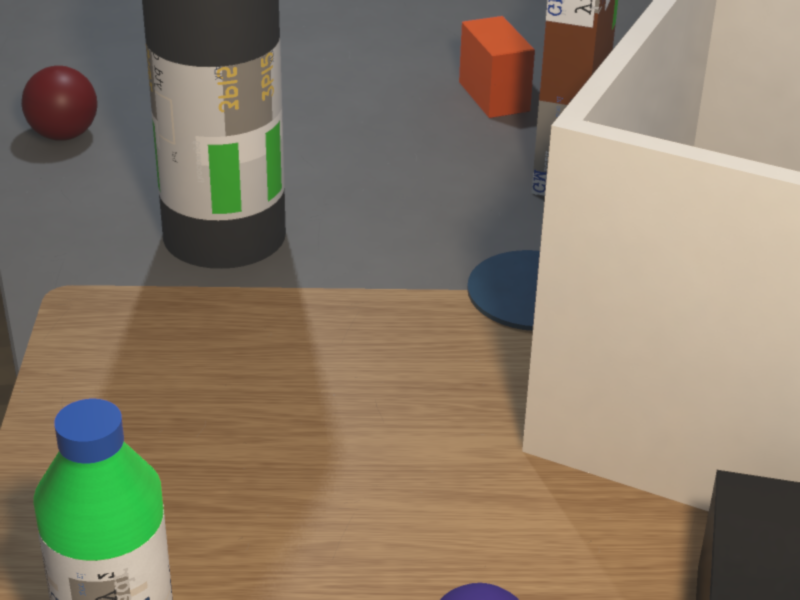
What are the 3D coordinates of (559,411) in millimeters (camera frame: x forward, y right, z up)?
(854, 92, -64)

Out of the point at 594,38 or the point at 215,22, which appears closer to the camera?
the point at 215,22

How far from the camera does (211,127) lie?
3.177 feet

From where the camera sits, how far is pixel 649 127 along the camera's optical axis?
90.7 cm

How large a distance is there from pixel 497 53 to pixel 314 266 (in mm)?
266

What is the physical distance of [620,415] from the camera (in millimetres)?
836

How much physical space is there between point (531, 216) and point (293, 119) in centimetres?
23.1

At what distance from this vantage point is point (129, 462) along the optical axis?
0.685 metres

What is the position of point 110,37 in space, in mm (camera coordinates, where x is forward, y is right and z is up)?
(1324, -258, 234)

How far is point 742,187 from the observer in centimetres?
72.6

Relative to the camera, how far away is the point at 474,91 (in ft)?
4.052

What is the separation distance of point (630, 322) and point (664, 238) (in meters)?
0.059

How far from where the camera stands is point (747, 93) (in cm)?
101.5

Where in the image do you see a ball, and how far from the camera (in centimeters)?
(59, 103), 113.5 centimeters

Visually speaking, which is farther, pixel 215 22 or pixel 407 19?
pixel 407 19

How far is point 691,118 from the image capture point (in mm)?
1019

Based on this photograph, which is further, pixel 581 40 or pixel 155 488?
pixel 581 40

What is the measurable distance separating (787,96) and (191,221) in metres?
0.412
